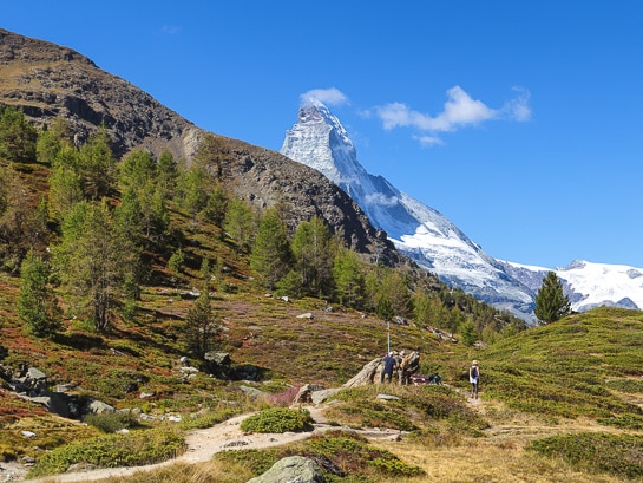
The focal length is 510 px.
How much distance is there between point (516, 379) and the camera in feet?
118

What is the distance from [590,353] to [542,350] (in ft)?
21.4

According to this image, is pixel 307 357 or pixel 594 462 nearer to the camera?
pixel 594 462

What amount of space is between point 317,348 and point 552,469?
3957cm

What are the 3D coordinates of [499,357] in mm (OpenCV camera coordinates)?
(23745, 15482, 67655)

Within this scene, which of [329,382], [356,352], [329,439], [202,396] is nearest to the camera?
[329,439]

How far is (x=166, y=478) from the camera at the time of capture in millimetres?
14404

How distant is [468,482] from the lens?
1728cm

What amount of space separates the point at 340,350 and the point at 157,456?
1676 inches

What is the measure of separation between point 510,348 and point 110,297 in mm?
53311

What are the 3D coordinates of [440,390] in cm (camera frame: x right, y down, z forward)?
(720, 902, 3063)

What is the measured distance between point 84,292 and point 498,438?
132ft

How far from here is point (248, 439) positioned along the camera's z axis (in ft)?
63.9

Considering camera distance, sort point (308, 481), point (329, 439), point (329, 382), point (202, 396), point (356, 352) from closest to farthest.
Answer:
point (308, 481)
point (329, 439)
point (202, 396)
point (329, 382)
point (356, 352)

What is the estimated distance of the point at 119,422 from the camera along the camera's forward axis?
25.4 m

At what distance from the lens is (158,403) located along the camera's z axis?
32.1 meters

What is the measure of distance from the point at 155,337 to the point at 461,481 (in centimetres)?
3986

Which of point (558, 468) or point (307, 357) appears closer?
point (558, 468)

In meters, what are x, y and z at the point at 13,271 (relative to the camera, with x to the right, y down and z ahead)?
(-42.72, 4.15, 70.28)

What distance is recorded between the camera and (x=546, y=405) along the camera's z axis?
1192 inches

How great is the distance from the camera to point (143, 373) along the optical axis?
37.0m

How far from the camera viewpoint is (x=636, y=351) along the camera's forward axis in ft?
186

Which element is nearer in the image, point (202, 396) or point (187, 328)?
point (202, 396)
